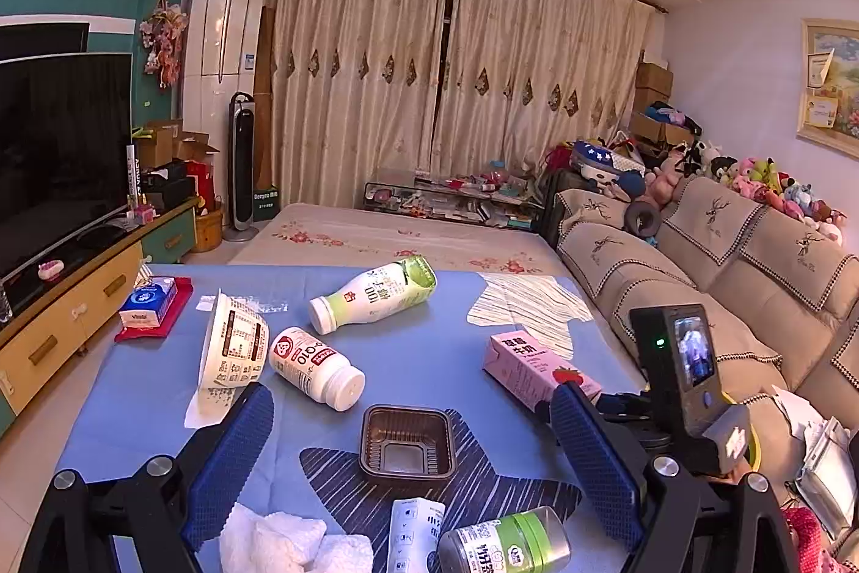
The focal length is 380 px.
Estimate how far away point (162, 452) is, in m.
0.235
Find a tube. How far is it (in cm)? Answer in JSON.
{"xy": [410, 552], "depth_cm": 18.6}
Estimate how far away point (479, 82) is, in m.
2.494
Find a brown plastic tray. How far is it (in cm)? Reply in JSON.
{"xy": [407, 443], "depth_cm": 29.1}
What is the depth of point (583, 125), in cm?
252.4
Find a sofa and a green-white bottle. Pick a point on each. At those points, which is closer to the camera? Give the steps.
Sofa: at (716, 277), depth ≈ 138.5 cm
Green-white bottle: at (374, 292), depth ≈ 40.9 cm
Compare the depths: 40.9 < 138.5
Answer: green-white bottle
